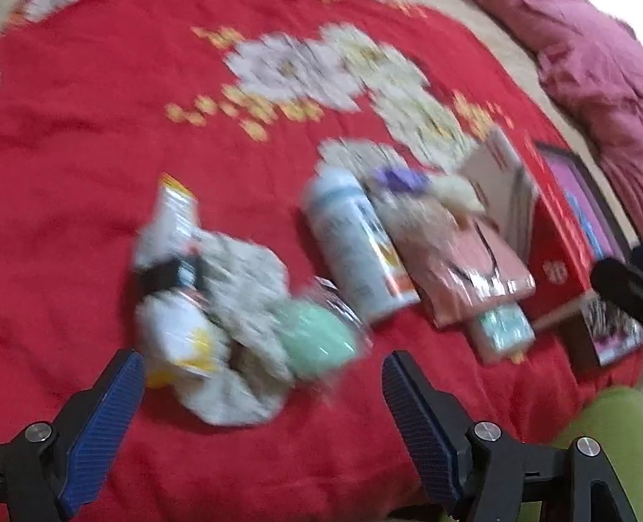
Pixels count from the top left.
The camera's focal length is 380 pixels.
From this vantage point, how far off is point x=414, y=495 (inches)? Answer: Estimated at 8.9in.
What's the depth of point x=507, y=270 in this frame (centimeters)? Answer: 28.6cm, roughly.
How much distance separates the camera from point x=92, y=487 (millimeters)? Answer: 65mm or so.
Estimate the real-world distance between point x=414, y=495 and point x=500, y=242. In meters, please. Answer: They're about 0.218m apart.
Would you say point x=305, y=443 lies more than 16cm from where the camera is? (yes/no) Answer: yes
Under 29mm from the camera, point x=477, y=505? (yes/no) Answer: no
